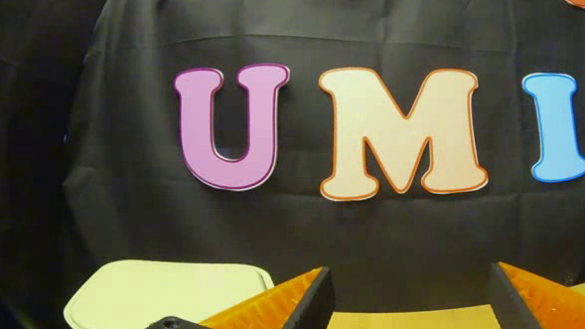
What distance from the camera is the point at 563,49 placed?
0.495m

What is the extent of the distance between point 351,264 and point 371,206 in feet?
0.504

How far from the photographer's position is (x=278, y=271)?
68.0 centimetres

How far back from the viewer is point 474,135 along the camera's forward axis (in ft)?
1.836

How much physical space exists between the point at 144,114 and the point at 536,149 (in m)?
0.922

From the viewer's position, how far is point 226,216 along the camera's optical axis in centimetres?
69.7

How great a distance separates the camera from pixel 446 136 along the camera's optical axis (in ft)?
1.879

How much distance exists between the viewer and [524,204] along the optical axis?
53.2 centimetres

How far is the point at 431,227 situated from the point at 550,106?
401 millimetres

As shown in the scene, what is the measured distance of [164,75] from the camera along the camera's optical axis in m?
0.721

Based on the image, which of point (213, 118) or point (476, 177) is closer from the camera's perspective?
point (476, 177)

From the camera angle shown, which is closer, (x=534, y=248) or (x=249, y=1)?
(x=534, y=248)

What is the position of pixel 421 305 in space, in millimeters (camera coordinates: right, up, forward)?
(253, -370, 610)

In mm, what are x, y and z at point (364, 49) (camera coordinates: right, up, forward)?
(140, 275, 616)

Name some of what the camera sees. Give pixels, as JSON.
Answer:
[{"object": "bin", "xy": [161, 295]}]

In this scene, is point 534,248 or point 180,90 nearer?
point 534,248

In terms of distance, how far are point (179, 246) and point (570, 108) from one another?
99.9 cm

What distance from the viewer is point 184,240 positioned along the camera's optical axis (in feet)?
2.418
